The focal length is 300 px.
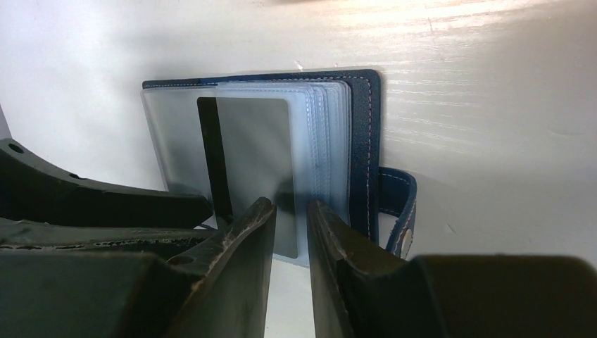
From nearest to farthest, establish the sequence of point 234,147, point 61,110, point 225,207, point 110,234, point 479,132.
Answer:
point 479,132 → point 110,234 → point 234,147 → point 225,207 → point 61,110

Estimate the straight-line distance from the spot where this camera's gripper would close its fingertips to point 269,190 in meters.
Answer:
0.016

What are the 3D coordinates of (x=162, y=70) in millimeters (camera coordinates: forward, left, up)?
(194, 85, 63)

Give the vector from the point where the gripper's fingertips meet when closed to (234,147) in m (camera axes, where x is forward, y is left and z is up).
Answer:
(0.012, 0.030, 0.029)

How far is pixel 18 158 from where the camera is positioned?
0.529 ft

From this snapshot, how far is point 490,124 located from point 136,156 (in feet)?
0.798

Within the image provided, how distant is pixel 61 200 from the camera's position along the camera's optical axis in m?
0.170

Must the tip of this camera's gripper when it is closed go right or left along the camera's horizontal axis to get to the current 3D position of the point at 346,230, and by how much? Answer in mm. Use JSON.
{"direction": "right", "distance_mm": 19}

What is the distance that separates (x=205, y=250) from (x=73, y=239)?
0.266 ft

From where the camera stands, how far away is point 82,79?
0.256 meters

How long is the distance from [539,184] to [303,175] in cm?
9.0

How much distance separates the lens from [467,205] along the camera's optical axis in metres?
0.118

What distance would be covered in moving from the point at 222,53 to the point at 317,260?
117 millimetres

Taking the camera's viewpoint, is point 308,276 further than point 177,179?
No

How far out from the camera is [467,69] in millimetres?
104

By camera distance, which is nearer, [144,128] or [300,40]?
[300,40]

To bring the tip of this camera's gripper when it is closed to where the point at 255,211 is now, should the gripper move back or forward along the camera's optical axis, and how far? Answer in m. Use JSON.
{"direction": "back", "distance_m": 0.031}

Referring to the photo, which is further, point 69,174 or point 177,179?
point 177,179

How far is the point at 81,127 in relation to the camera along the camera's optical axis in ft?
0.945

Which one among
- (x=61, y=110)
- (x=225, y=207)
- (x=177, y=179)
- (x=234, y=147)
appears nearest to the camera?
(x=234, y=147)

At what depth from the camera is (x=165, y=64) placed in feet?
0.624

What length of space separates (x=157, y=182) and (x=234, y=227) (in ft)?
0.543

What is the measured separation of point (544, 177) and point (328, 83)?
84 mm

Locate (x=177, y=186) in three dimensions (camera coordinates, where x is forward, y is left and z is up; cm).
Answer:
(21.4, 8.4, -1.3)

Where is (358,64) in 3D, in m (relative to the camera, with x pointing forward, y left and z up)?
(0.124, -0.026, 0.042)

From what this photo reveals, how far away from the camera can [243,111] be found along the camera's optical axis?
0.489 feet

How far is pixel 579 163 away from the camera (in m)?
0.095
